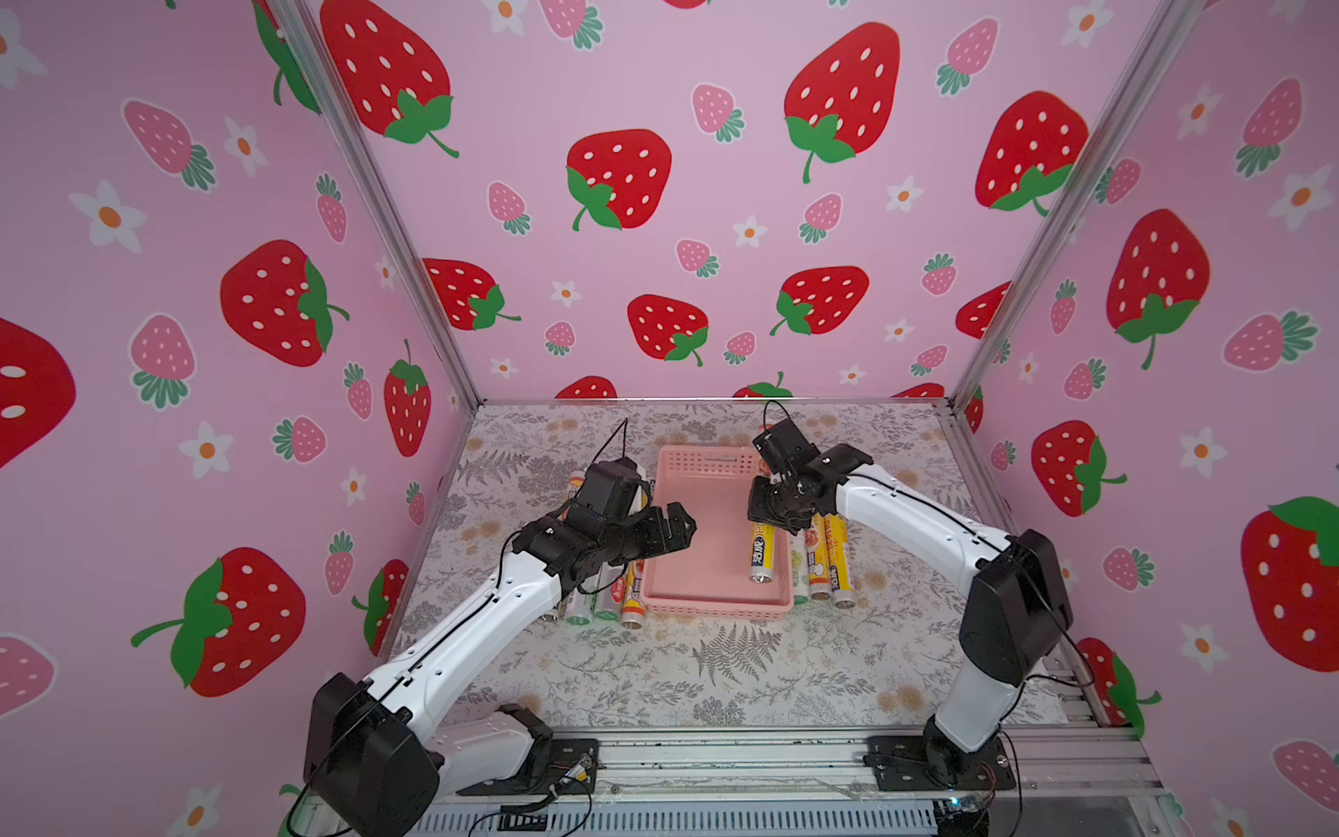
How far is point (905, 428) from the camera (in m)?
1.187
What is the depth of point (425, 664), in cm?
43.7
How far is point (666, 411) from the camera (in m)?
1.221
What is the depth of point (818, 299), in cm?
107.2
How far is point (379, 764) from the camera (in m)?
0.382
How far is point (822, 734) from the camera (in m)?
0.790
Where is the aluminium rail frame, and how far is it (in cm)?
(638, 766), 76.7 cm
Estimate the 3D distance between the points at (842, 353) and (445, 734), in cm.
102.3
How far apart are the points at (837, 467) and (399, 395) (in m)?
0.820
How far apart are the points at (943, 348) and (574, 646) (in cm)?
100.8
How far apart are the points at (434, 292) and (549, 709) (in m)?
0.819
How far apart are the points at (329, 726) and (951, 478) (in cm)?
110.8
